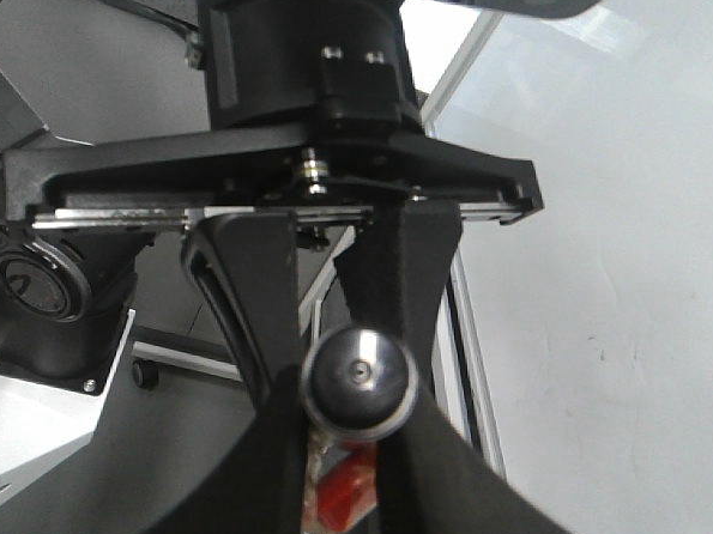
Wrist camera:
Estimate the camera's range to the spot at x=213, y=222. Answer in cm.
Approx. 13.3 cm

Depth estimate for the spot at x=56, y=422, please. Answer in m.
Approx. 0.433 m

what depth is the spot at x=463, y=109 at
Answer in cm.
Approx. 76.0 cm

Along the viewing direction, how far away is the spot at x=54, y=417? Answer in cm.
Approx. 43.3 cm

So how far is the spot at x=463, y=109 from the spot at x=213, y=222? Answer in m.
Approx. 0.679 m

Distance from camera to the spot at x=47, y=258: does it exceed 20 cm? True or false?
True

